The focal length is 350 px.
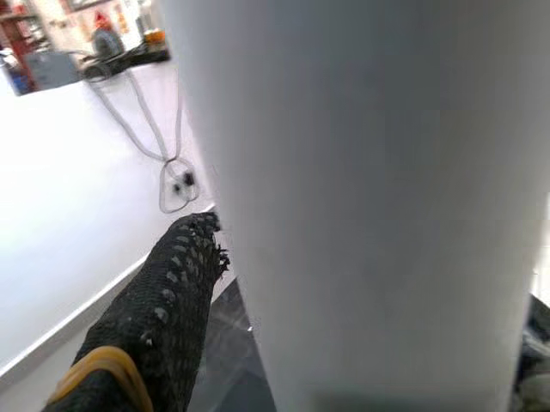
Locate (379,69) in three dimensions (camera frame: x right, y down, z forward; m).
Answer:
(0.010, -0.014, 0.035)

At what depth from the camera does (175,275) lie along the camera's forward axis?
70 mm

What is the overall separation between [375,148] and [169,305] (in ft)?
0.154

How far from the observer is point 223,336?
284mm

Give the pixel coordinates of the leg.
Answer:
(369, 196)

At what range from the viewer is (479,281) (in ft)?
0.148

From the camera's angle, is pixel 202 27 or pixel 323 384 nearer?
pixel 202 27

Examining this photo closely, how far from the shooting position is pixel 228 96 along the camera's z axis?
41 mm

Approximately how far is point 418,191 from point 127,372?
0.053 meters

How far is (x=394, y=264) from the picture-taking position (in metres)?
0.045

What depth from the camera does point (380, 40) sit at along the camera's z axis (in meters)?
0.034

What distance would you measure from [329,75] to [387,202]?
0.016 m

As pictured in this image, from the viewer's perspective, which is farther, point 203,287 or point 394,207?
point 203,287

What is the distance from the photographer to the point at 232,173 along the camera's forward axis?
47 mm

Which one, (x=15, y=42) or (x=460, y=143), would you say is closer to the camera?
(x=460, y=143)

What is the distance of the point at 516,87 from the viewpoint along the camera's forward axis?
0.036 m

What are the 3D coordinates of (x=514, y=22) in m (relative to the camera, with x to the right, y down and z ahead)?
(0.023, -0.018, 0.034)
